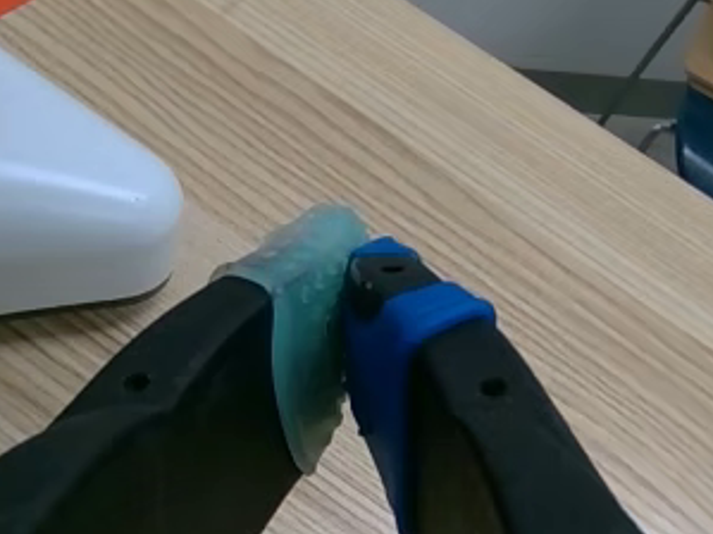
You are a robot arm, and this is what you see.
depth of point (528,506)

About 7.6 cm

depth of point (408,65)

About 39.9 cm

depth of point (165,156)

About 33.5 cm

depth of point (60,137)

About 27.0 cm

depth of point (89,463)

About 8.1 cm

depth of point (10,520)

About 7.4 cm

